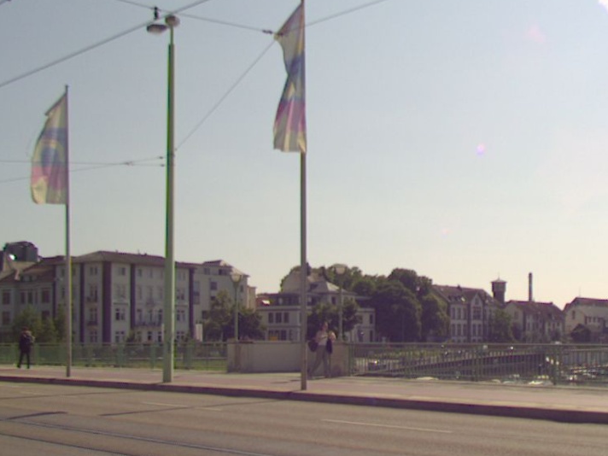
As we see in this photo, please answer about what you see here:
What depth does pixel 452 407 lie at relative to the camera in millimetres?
17230

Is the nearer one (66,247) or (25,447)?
(25,447)

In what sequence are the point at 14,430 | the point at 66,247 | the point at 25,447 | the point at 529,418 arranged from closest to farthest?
the point at 25,447 < the point at 14,430 < the point at 529,418 < the point at 66,247

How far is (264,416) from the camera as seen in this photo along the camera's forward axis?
55.6ft

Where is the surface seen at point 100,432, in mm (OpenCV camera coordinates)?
(-2997, 2960, 12805)

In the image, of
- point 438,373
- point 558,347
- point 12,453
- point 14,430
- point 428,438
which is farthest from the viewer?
point 438,373

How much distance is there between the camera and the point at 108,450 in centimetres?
1068

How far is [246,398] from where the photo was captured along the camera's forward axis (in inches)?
870

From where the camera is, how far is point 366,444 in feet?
38.7

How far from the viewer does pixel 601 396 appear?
59.6 feet

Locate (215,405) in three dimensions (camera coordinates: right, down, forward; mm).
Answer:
(-2056, 4074, 20147)

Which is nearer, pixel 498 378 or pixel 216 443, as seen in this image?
pixel 216 443

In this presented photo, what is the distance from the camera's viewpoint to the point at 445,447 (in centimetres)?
1122

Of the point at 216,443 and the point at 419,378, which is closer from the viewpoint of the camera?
the point at 216,443

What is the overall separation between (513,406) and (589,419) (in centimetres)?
207

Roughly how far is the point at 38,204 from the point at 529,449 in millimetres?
23007

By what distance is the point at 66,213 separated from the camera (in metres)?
30.8

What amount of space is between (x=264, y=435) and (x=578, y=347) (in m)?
10.8

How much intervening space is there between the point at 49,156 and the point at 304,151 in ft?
40.3

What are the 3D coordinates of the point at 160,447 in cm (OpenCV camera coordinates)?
(-181, 271, 1087)

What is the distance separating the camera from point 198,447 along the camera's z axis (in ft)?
35.4

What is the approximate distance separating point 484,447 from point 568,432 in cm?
271

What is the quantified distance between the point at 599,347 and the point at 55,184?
1931 cm
